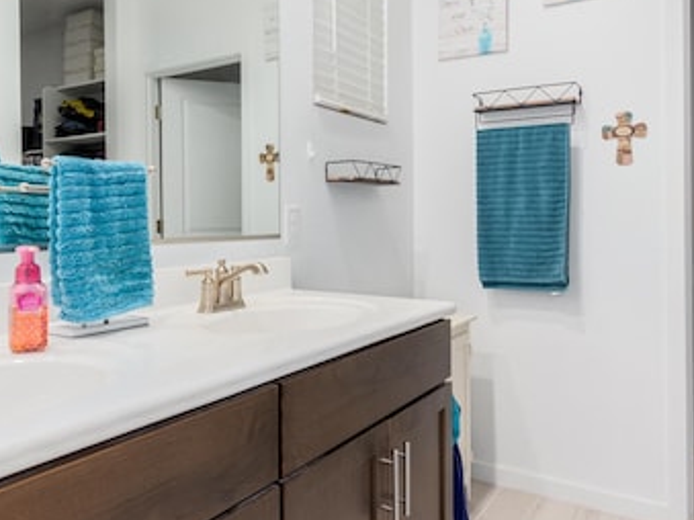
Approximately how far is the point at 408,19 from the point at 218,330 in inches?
72.2

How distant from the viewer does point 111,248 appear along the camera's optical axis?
3.90 ft

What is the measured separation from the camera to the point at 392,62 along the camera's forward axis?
252cm

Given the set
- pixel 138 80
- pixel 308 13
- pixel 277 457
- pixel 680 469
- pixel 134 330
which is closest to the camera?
pixel 277 457

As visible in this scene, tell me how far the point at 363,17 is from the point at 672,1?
3.46 ft

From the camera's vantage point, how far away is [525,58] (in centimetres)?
249

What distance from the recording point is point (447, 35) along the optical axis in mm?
2616

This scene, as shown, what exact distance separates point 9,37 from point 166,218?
1.84 ft

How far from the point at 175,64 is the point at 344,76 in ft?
2.55

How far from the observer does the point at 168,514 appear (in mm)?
768

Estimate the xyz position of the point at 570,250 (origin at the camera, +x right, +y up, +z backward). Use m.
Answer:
(0.83, 0.04, -2.48)

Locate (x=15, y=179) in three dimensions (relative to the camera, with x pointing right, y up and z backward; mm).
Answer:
(-639, 155, -1158)

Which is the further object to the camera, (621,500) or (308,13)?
(621,500)

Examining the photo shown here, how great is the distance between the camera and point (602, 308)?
2.44 meters

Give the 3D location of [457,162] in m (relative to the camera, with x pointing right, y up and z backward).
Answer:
(0.45, 0.41, -2.66)

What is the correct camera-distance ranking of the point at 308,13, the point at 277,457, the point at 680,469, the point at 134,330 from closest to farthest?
the point at 277,457, the point at 134,330, the point at 308,13, the point at 680,469

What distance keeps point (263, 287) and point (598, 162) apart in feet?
4.53

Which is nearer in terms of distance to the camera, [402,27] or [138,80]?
[138,80]

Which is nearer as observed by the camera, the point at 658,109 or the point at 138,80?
the point at 138,80

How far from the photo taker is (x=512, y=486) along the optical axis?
2643mm

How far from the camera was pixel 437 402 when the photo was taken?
4.99ft

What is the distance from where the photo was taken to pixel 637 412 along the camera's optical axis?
2.40 meters

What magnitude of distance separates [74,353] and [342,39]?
154cm
